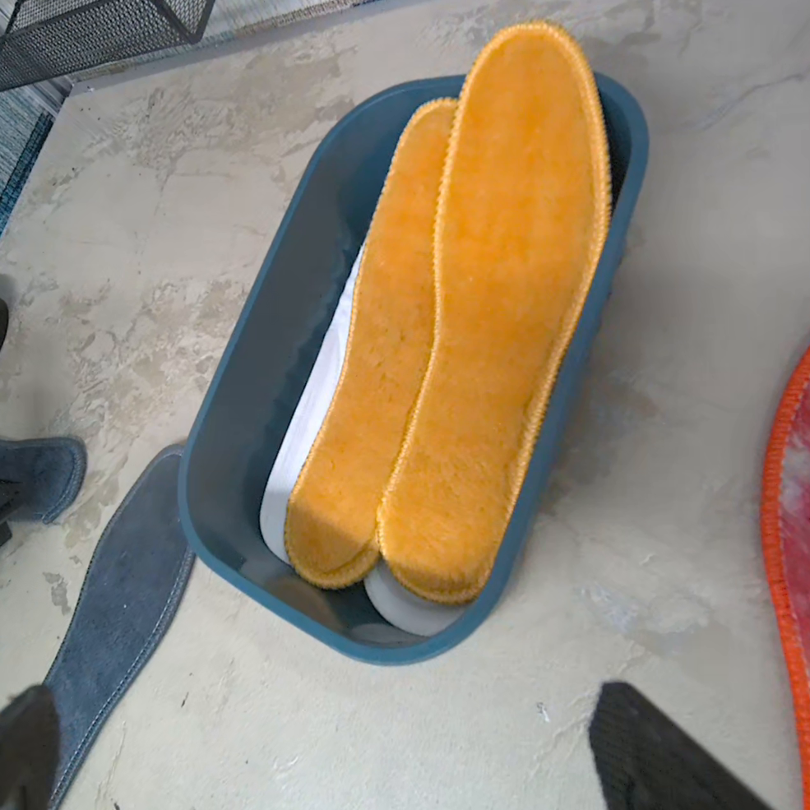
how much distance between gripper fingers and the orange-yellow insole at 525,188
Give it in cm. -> about 22.7 centimetres
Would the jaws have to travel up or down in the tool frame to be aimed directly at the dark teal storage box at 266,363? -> down
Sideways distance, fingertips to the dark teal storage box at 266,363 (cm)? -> left: 3.5 centimetres
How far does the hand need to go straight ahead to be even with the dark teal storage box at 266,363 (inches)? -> about 8.7 inches
